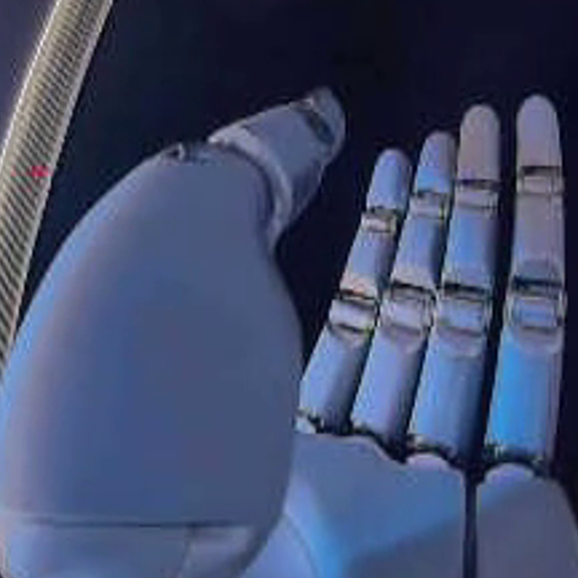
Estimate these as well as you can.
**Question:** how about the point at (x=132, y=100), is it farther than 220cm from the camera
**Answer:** No.

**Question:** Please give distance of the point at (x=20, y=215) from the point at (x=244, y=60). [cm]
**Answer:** It comes to 91.9cm.

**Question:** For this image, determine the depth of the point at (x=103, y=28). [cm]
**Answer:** Roughly 121.2cm from the viewpoint.

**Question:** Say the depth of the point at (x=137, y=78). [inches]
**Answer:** 39.9in from the camera.

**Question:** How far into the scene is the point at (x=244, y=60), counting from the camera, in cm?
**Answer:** It's roughly 82.2cm from the lens.

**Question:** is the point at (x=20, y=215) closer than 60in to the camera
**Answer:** Yes.

